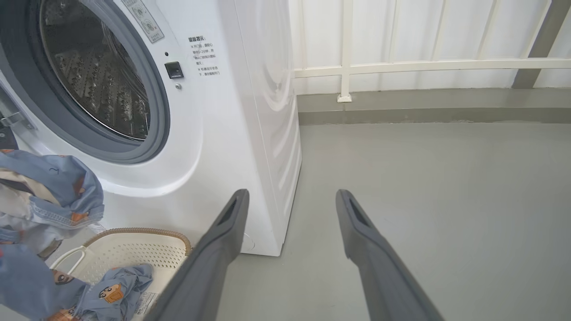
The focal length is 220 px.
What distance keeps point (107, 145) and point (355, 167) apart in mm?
704

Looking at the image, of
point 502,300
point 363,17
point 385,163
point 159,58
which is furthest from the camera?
point 363,17

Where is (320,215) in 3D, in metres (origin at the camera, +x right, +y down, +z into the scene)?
(0.107, 0.155, 0.631)

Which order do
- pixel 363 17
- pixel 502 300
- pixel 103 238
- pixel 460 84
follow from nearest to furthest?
pixel 502 300
pixel 103 238
pixel 363 17
pixel 460 84

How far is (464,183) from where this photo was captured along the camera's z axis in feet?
2.132

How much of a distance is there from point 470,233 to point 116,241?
0.852m

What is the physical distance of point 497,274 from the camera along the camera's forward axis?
1.424ft

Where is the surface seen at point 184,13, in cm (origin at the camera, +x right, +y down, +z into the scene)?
(-10.8, -16.3, 23.8)

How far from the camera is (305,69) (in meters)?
1.021

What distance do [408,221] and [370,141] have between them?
0.417 metres

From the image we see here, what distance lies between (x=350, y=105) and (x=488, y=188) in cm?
62.3

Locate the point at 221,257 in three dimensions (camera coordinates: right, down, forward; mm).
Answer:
(-20, 32, 72)

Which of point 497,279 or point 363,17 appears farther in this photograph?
point 363,17

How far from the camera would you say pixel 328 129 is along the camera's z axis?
3.411 feet

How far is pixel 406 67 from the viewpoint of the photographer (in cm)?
93.9

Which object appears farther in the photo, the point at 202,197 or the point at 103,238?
the point at 103,238

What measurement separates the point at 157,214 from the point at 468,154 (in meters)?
0.979

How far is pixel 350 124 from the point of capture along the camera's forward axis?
1.051 m

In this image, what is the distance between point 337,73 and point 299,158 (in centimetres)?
49.9

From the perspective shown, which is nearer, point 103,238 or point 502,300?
point 502,300

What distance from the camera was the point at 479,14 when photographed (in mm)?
817

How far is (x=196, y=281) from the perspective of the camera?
0.060 metres

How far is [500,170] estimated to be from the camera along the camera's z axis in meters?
0.672
